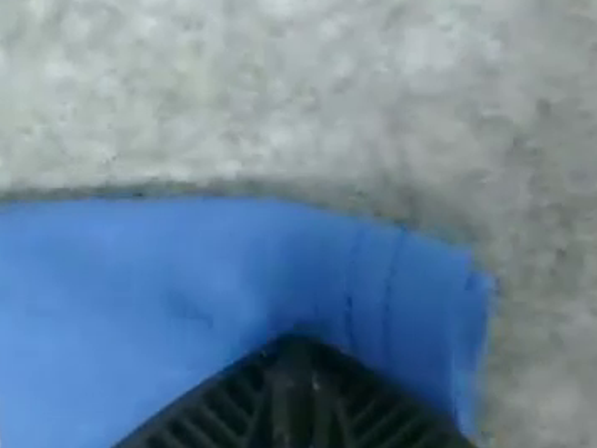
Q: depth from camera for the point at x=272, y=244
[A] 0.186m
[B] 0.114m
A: [B] 0.114m
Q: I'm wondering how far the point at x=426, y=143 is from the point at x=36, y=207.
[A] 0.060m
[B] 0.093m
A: [A] 0.060m
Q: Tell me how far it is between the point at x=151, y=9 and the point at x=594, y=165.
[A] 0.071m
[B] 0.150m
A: [A] 0.071m
